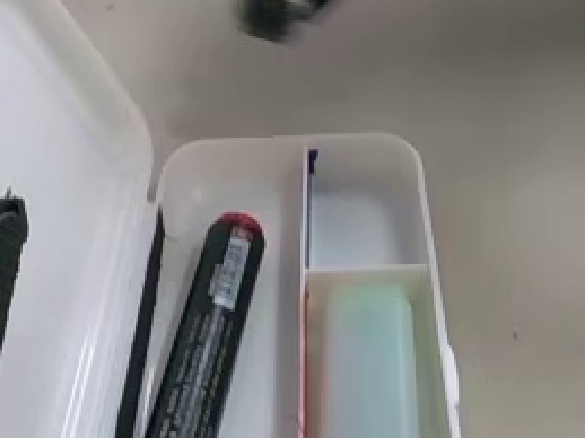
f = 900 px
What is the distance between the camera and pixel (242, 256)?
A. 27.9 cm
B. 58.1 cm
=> A.
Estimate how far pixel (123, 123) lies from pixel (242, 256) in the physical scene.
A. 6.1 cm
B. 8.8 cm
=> A.
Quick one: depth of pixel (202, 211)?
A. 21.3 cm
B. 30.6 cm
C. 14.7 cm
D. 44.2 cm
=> B.
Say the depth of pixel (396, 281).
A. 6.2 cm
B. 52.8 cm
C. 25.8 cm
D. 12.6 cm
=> C.
